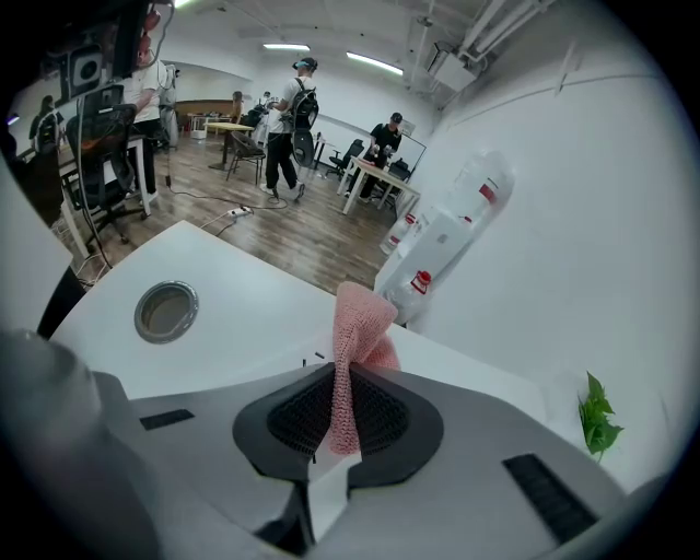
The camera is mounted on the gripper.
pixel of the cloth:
(356, 343)
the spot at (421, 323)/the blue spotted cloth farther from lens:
not found
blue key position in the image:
not in this picture
